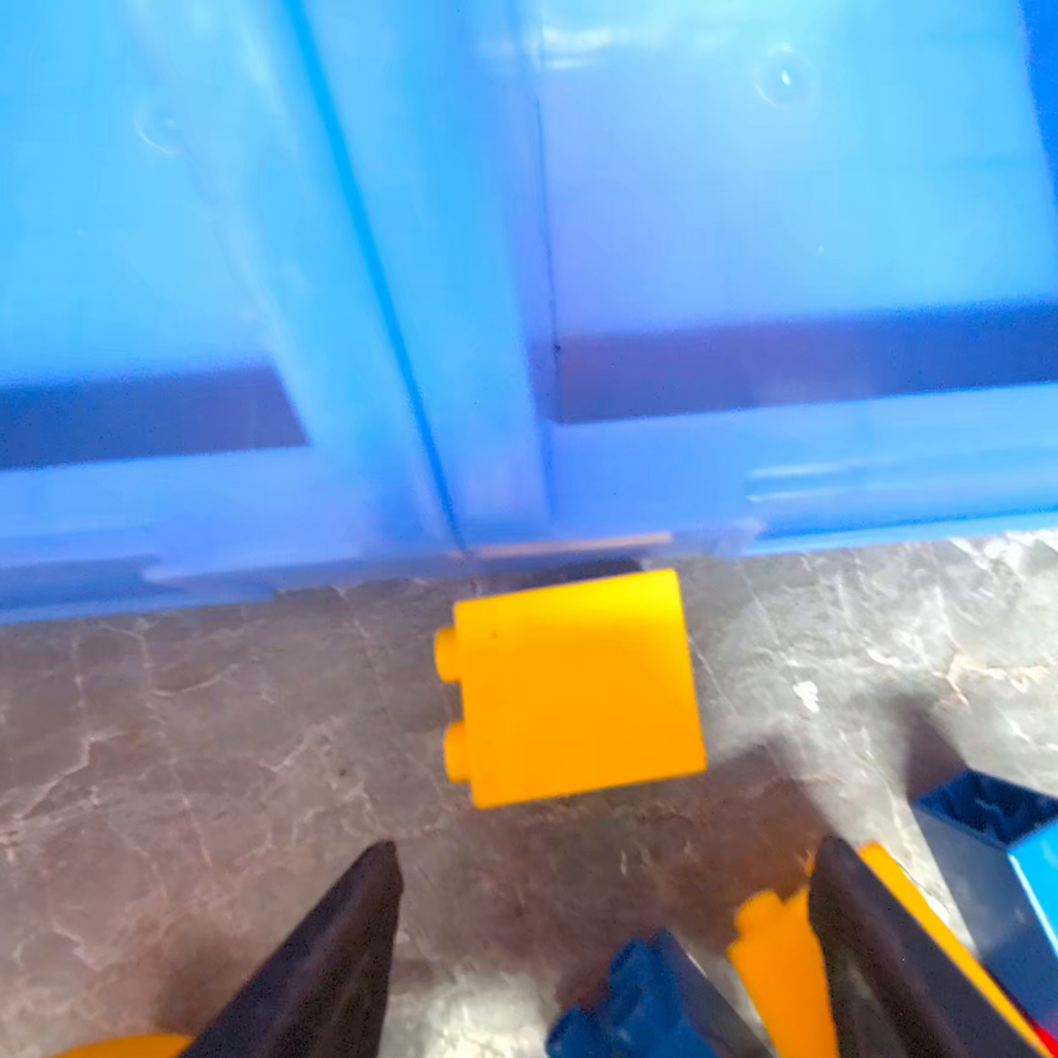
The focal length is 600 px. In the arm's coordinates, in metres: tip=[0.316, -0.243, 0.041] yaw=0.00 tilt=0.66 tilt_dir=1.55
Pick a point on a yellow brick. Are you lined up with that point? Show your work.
Yellow brick: pixel (577, 684)
Spot straight below the gripper: (596, 822)
Error right in the image ≈ -0.003 m
Error up in the image ≈ 0.028 m
Image right, in the arm's axes = (cos(yaw), sin(yaw)) = (cos(0.00), sin(0.00)) = (1.000, 0.000)
Image up, in the arm's axes = (-sin(yaw), cos(yaw)) = (0.000, 1.000)
Move = error right × image right + error up × image up = -0.003 × (1.000, 0.000) + 0.028 × (0.000, 1.000) = (-0.003, 0.028) m
Goal = tip + move = (0.316, -0.243) + (-0.003, 0.028) = (0.313, -0.215) m
Length of the move = √((-0.003)² + 0.028²) = 0.028 m
Lined up (within 0.02 m)? 0.028 ≥ 0.02, so no
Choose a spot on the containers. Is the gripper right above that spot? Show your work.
Containers: pixel (960, 465)
Spot straight below the gripper: (596, 822)
Error right in the image ≈ 0.051 m
Error up in the image ≈ 0.056 m
Image right, in the arm's axes = (cos(yaw), sin(yaw)) = (cos(0.00), sin(0.00)) = (1.000, 0.000)
Image up, in the arm's axes = (-sin(yaw), cos(yaw)) = (0.000, 1.000)
Move = error right × image right + error up × image up = 0.051 × (1.000, 0.000) + 0.056 × (0.000, 1.000) = (0.051, 0.056) m
Goal = tip + move = (0.316, -0.243) + (0.051, 0.056) = (0.367, -0.187) m
Length of the move = √(0.051² + 0.056²) = 0.076 m
Lined up (within 0.02 m)? 0.076 ≥ 0.02, so no
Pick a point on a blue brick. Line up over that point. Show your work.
Blue brick: pixel (1053, 906)
Spot straight below the gripper: (596, 822)
Error right in the image ≈ 0.075 m
Error up in the image ≈ -0.006 m
Image right, in the arm's axes = (cos(yaw), sin(yaw)) = (cos(0.00), sin(0.00)) = (1.000, 0.000)
Image up, in the arm's axes = (-sin(yaw), cos(yaw)) = (0.000, 1.000)
Move = error right × image right + error up × image up = 0.075 × (1.000, 0.000) + (-0.006) × (0.000, 1.000) = (0.075, -0.006) m
Goal = tip + move = (0.316, -0.243) + (0.075, -0.006) = (0.391, -0.249) m
Length of the move = √(0.075² + (-0.006)²) = 0.075 m
Lined up to begin with (within 0.02 m)? 0.075 ≥ 0.02, so no
